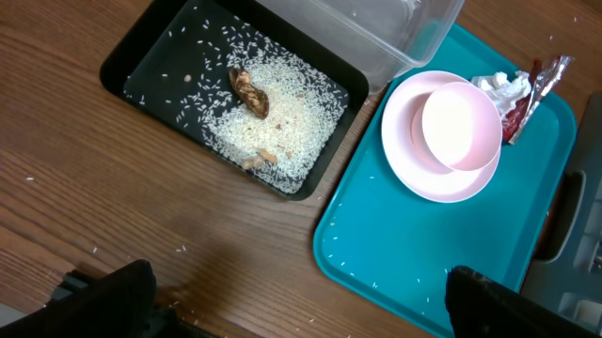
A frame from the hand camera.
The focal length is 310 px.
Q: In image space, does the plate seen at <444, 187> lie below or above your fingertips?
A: In the frame, the plate seen at <444, 187> is above the fingertips.
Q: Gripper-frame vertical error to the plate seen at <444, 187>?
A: The up/down offset of the plate seen at <444, 187> from the tool axis, in gripper coordinates, is 134 mm down.
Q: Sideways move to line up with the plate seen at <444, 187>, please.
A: The left/right displacement of the plate seen at <444, 187> relative to the tool tip is 196 mm to the right.
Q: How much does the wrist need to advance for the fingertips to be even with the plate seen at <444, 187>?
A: The along-axis distance from the fingertips to the plate seen at <444, 187> works out to 296 mm.
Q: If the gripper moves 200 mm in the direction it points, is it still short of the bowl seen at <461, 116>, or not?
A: Yes.
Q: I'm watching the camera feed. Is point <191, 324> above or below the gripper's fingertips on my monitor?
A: Point <191, 324> appears below the gripper's fingertips in the photo.
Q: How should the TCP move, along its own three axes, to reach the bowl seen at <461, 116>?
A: Measured from the fingertips in the gripper frame, the bowl seen at <461, 116> lies 226 mm to the right, 50 mm down and 351 mm forward.
